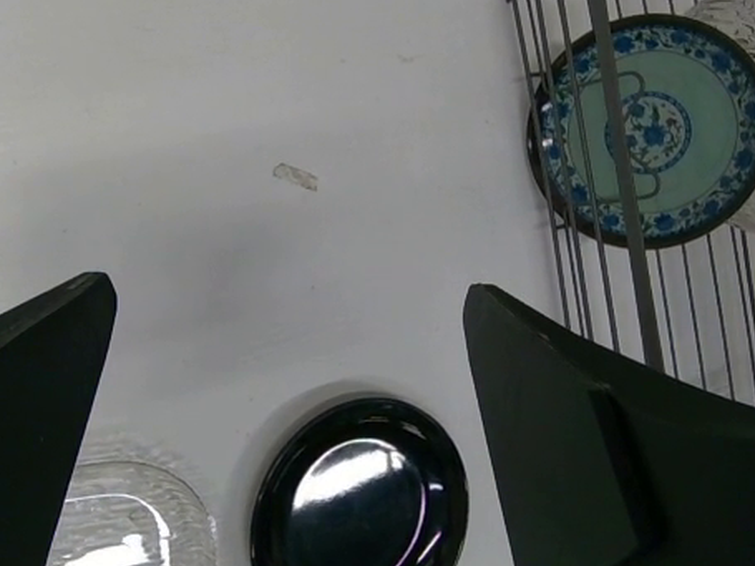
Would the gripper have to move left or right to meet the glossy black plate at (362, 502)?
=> Right, no doubt.
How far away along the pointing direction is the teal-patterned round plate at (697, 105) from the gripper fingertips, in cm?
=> 22.9 cm or so.
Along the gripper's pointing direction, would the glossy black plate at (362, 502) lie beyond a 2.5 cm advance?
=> yep
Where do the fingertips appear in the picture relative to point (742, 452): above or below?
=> The fingertips appear above point (742, 452) in the picture.
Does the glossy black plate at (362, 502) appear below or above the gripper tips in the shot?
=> The glossy black plate at (362, 502) appears below the gripper tips in the shot.
